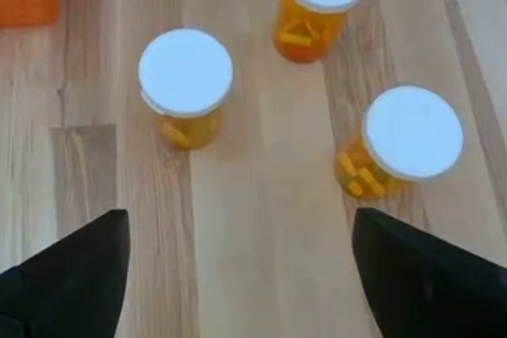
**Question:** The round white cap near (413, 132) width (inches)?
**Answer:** 1.7 inches

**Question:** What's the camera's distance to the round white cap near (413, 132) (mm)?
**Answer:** 214 millimeters

